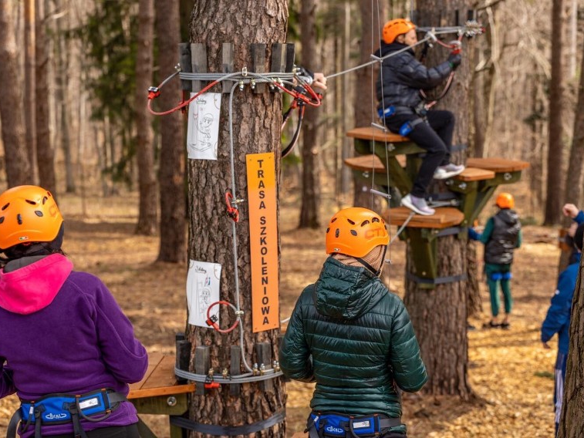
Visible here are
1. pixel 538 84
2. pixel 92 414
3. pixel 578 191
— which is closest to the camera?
pixel 92 414

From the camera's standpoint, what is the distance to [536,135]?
49801 millimetres

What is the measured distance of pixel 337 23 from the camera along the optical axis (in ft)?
168

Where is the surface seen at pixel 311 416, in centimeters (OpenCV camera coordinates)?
(9, 96, 699)

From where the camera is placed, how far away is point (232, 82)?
7.96 meters

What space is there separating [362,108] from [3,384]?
55.1ft

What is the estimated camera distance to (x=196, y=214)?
8.28m

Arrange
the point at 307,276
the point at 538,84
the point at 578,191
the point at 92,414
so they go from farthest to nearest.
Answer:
the point at 538,84 > the point at 307,276 > the point at 578,191 > the point at 92,414

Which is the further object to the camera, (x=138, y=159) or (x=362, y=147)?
(x=138, y=159)

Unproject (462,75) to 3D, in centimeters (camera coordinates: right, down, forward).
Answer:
(167, -140, 1401)

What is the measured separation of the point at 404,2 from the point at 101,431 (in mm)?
37487

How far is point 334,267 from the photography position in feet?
21.6

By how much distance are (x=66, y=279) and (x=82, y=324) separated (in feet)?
0.67

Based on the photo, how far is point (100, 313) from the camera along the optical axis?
620cm

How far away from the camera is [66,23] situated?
7364 centimetres

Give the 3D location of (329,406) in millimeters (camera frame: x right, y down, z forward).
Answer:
(176, 891, 6793)

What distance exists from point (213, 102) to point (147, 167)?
2299cm

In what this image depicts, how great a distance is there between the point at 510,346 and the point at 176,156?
9.31 meters

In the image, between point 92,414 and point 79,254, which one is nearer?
point 92,414

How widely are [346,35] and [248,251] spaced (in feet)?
144

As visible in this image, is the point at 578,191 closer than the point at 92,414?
No

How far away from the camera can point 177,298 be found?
2185 centimetres

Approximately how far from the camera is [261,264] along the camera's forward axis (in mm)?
8281
